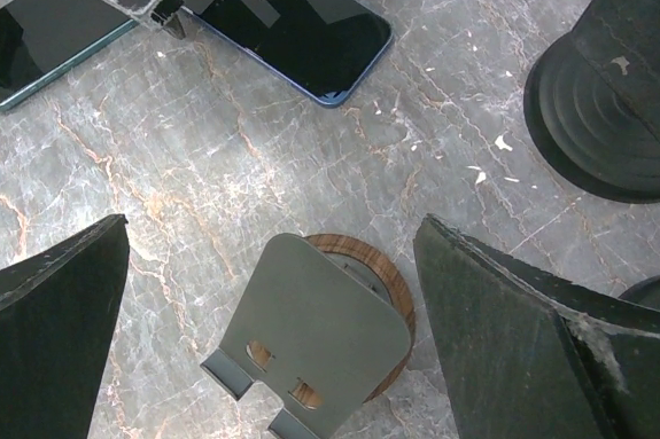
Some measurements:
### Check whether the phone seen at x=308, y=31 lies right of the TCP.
Yep

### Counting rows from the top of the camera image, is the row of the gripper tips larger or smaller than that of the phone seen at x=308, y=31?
Larger

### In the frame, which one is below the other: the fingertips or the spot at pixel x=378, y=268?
The spot at pixel x=378, y=268

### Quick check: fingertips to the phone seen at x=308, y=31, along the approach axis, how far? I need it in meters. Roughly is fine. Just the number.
0.19

